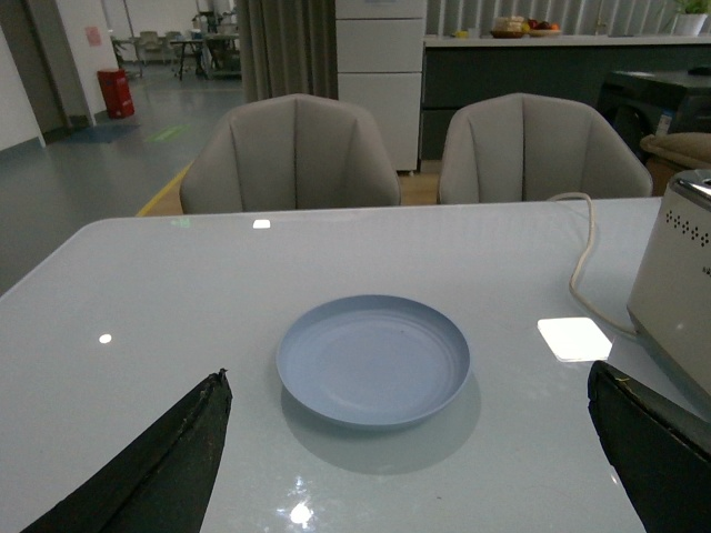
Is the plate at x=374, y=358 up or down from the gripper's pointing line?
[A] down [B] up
A
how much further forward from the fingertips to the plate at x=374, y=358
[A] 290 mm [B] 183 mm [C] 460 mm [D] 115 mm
A
